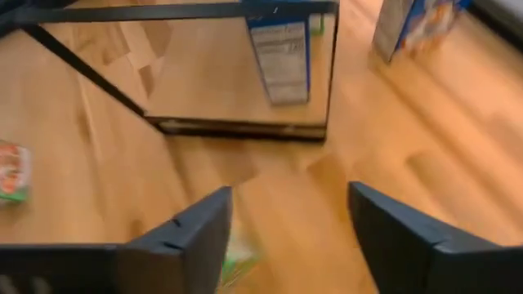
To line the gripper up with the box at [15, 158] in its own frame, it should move 33.0 cm to the left and 7.4 cm down.
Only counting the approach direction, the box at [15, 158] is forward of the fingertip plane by 21.1 cm.
